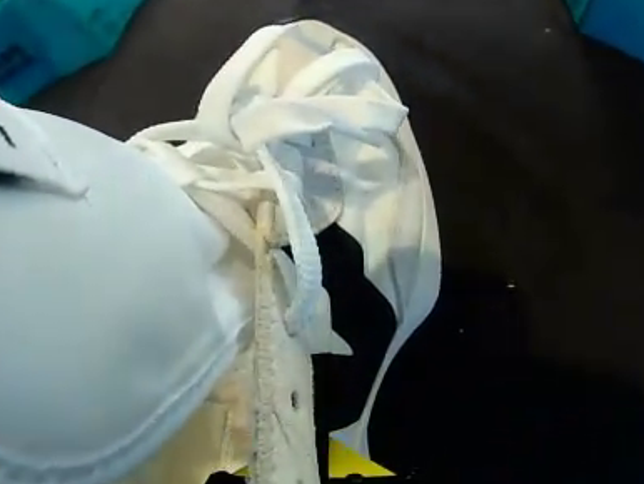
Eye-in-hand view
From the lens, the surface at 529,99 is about 171 mm away.
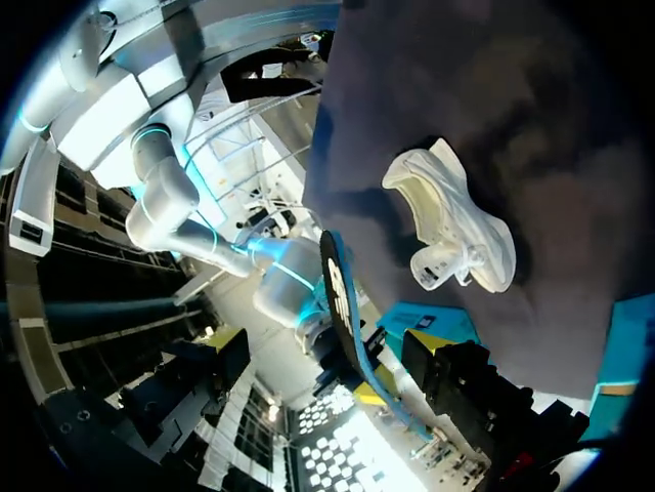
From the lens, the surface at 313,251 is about 510 mm away.
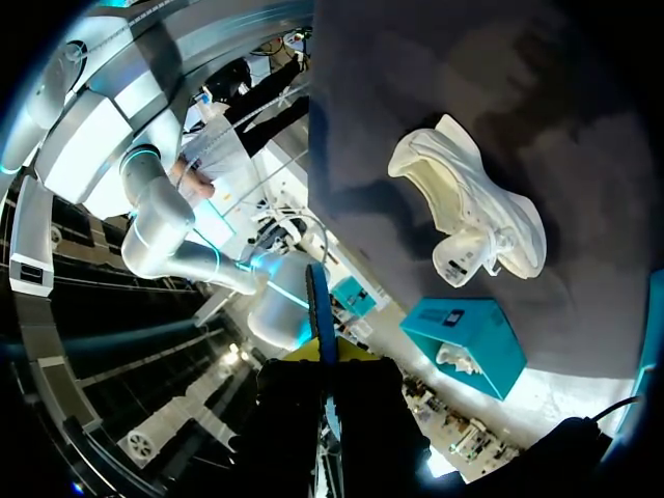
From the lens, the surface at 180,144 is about 467 mm away.
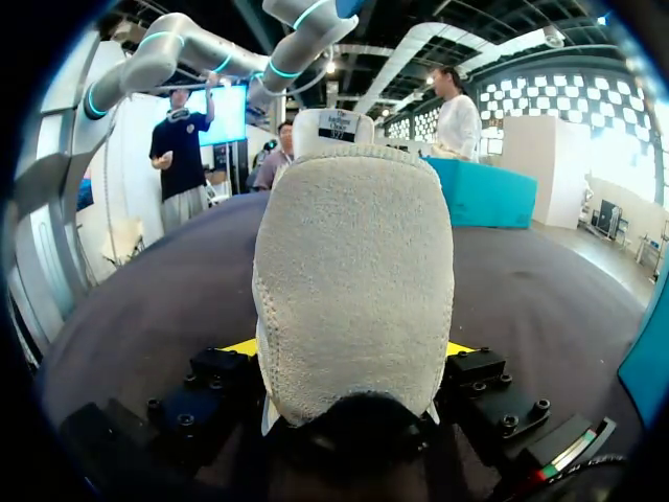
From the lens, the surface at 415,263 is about 61 mm away.
